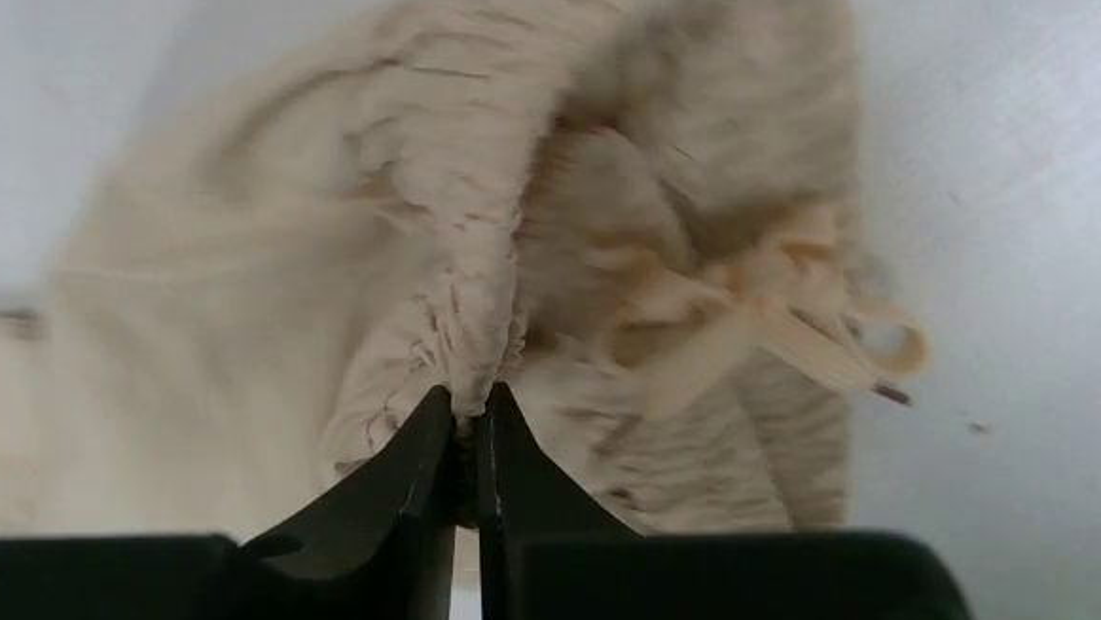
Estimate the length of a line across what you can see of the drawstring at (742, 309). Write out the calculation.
Real size ≈ 7.0 cm
Endpoints: (615, 320), (883, 299)
Size in the image = √((883 − 615)² + (320 − 299)²) = 269 px
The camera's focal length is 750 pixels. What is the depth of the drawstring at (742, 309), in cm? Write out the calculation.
Distance = focal length × real size / size in the image = 750 × 7.0 / 269 = 19.5 cm
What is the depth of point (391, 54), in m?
0.188
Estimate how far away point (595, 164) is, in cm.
17.9
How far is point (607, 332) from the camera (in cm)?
19.2
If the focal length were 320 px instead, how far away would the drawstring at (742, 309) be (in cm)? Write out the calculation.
Distance = focal length × real size / size in the image = 320 × 7.0 / 269 = 8.3 cm
